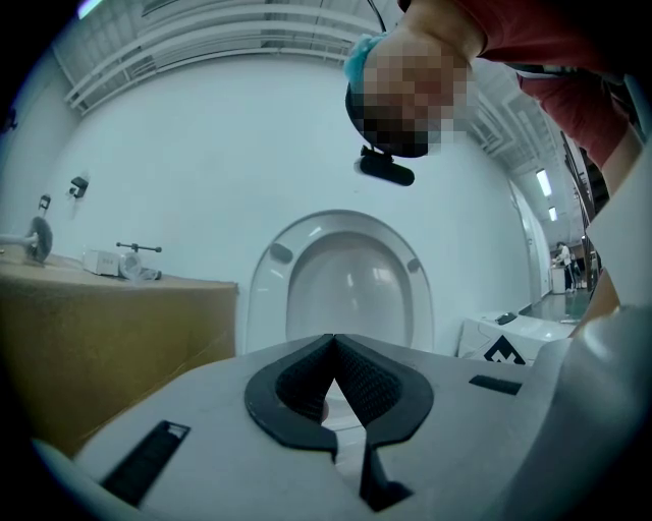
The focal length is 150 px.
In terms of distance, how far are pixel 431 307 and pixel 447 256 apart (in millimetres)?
549

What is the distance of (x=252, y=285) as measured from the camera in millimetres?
227

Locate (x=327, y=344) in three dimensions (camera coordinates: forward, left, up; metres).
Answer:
(0.094, 0.001, -0.056)

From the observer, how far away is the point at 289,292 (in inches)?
9.57

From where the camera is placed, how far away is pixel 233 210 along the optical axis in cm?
46.4

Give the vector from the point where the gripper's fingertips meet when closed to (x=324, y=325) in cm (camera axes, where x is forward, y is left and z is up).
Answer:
(13.6, 1.6, -5.7)

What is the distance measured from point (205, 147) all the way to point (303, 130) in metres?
0.451

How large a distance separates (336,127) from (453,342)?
125.8 cm

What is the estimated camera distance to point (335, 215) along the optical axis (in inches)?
11.90

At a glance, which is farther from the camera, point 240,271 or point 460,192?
point 460,192

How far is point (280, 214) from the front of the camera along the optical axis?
0.502m

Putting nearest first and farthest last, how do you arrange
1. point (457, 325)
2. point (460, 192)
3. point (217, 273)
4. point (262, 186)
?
point (217, 273) < point (262, 186) < point (457, 325) < point (460, 192)

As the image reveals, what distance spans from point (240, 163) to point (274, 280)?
55.2 cm

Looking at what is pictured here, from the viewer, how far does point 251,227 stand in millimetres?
470

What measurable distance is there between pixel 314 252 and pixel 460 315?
86.6 cm

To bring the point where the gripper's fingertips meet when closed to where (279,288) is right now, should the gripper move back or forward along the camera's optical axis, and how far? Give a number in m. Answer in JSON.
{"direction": "forward", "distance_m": 0.128}

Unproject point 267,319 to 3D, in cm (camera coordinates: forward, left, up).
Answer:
(22.2, 9.7, -9.4)

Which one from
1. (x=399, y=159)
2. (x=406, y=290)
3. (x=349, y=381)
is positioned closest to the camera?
(x=349, y=381)

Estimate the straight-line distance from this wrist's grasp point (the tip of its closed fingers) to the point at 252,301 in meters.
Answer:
0.171

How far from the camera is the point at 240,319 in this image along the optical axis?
417 millimetres

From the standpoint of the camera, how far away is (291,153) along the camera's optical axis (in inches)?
21.91

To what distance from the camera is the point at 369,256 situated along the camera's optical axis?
0.983 ft

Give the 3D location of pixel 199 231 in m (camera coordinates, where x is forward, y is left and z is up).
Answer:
(0.422, 0.439, 0.095)

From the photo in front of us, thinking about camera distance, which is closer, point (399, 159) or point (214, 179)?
point (214, 179)

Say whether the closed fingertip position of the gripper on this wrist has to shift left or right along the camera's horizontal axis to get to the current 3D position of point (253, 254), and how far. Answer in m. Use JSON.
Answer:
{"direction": "left", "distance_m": 0.250}

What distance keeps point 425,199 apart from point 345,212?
25.43 inches

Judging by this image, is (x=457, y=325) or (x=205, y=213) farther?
(x=457, y=325)
